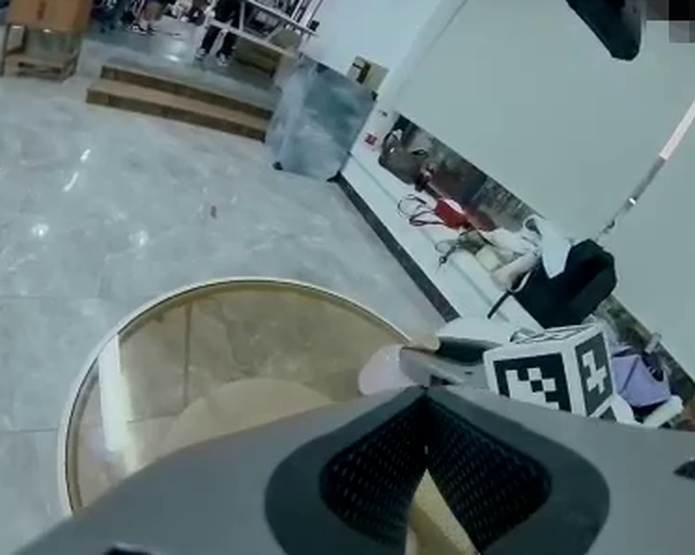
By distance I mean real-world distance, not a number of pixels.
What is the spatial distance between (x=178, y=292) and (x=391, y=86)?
2.048 m

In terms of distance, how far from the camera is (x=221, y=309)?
1.641ft

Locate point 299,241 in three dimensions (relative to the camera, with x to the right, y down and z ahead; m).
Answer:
(-0.248, -0.180, 1.481)

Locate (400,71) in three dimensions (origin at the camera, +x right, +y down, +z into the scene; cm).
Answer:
(32.2, -150.1, 173.7)

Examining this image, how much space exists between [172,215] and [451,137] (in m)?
1.617

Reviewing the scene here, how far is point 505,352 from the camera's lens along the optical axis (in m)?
0.176

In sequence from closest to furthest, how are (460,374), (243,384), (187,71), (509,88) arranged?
(460,374)
(243,384)
(509,88)
(187,71)

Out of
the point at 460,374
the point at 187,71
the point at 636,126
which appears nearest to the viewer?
the point at 460,374

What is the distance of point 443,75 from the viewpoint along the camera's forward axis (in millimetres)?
1589

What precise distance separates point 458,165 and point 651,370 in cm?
159.9

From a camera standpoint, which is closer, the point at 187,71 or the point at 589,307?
the point at 589,307

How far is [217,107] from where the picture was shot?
2.122m

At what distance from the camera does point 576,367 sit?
141 mm

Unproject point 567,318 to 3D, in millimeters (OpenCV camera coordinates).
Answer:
(872, 189, 922)

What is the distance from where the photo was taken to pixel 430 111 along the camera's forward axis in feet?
5.576

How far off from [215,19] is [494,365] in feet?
11.421

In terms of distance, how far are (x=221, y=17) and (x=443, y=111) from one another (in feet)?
8.069

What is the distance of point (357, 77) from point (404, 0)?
791 millimetres

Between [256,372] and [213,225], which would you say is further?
[213,225]

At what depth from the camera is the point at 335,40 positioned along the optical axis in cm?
232.6

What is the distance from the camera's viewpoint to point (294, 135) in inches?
72.57

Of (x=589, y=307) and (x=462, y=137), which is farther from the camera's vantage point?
(x=462, y=137)

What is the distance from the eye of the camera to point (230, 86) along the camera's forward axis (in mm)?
2257
